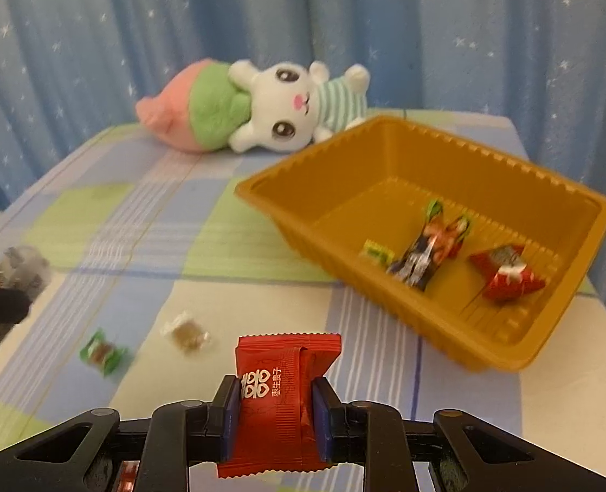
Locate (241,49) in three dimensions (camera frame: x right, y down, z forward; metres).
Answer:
(-0.117, -0.404, 0.754)

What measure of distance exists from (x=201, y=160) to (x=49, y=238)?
0.24m

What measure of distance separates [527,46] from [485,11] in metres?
0.14

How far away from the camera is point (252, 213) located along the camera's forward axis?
439 mm

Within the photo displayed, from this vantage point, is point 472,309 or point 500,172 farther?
point 500,172

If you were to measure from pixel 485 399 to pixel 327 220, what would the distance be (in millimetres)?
232

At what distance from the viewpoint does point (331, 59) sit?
0.66 meters

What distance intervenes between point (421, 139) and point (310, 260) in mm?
181

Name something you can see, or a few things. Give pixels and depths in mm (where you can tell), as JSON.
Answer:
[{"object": "orange plastic tray", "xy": [515, 343]}, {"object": "red foil candy", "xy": [283, 402], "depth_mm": 127}]

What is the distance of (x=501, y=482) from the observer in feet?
0.18

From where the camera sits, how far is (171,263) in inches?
15.44

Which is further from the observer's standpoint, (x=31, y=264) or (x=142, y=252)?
(x=142, y=252)

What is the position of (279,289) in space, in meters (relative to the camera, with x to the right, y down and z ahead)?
(-0.020, 0.037, 0.346)

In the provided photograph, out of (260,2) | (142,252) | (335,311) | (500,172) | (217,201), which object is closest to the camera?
(335,311)

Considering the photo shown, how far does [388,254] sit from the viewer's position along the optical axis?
344 mm

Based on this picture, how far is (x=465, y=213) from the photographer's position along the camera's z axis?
390mm

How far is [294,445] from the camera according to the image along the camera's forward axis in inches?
4.79

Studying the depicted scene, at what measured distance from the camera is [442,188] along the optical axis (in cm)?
40.9
